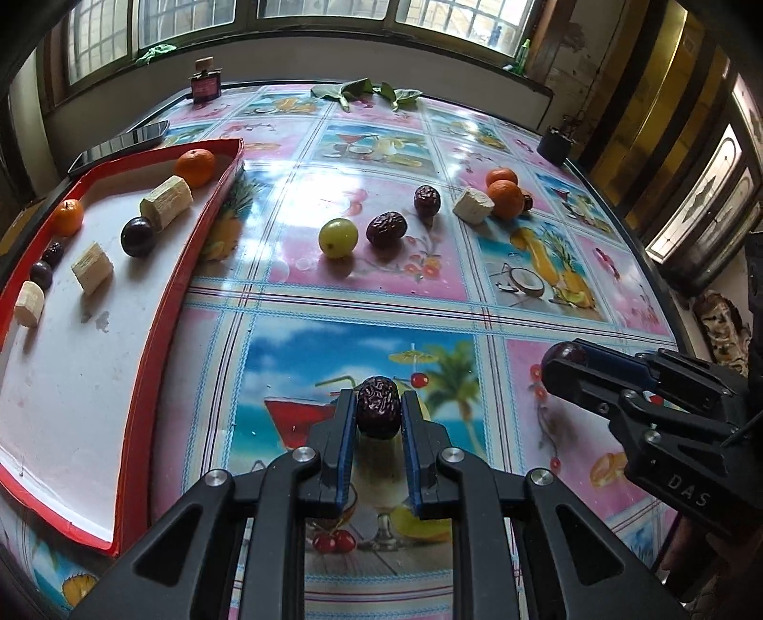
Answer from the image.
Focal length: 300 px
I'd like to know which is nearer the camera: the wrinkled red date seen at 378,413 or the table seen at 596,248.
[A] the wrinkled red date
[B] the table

A

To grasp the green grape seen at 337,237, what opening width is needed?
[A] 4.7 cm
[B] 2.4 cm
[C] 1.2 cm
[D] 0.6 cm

B

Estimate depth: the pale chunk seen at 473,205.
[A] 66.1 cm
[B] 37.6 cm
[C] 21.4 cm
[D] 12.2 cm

C

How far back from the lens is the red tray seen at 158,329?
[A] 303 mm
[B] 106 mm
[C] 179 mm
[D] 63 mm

B

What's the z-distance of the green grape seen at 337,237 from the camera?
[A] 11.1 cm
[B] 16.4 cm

B

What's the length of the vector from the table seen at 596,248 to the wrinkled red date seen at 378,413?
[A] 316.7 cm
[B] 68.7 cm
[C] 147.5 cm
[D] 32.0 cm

D

